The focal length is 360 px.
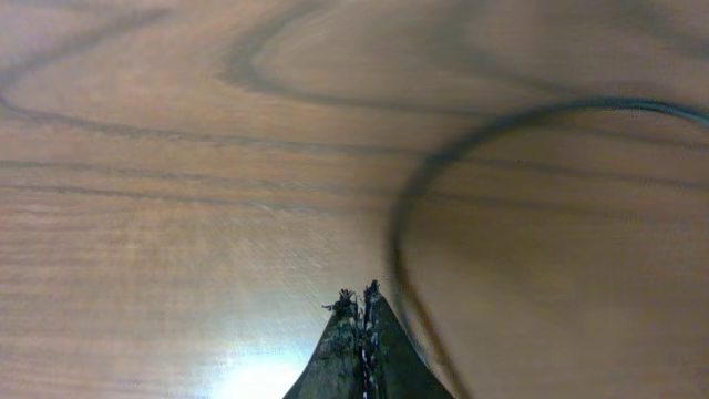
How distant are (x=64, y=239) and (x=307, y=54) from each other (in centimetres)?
14.4

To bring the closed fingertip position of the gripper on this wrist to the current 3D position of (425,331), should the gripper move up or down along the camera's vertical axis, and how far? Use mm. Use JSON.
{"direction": "down", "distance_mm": 20}

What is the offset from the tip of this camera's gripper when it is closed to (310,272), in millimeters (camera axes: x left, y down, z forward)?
(17, -3, 59)

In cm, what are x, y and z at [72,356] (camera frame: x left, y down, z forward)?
(12.9, 7.3, 16.5)

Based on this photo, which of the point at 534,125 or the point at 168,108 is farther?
the point at 168,108

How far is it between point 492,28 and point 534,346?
0.432 feet

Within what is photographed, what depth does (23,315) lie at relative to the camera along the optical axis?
0.17m

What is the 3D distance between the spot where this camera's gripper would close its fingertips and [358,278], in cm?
5.7

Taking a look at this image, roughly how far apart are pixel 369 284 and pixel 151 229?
0.337 ft

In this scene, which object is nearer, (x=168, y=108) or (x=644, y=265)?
(x=644, y=265)

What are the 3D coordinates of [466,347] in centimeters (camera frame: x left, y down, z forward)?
(-4.7, 6.0, 14.4)

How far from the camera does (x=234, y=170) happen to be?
161 millimetres

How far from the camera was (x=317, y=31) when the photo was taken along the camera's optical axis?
161 millimetres

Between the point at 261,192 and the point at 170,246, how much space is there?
5.0 cm

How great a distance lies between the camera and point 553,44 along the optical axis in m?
0.15

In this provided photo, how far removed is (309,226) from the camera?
155 mm

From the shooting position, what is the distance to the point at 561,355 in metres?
0.14

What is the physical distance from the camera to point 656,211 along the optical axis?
139 millimetres

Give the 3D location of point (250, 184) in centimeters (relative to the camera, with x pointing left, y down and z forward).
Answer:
(4.5, -0.6, 16.0)

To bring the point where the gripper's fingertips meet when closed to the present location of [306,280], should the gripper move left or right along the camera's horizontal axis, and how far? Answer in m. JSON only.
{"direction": "left", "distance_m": 0.019}

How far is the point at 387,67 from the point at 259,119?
0.200ft

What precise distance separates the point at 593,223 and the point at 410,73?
0.10 metres

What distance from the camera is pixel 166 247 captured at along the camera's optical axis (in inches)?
6.40

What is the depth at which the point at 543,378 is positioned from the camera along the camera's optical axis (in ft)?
0.46
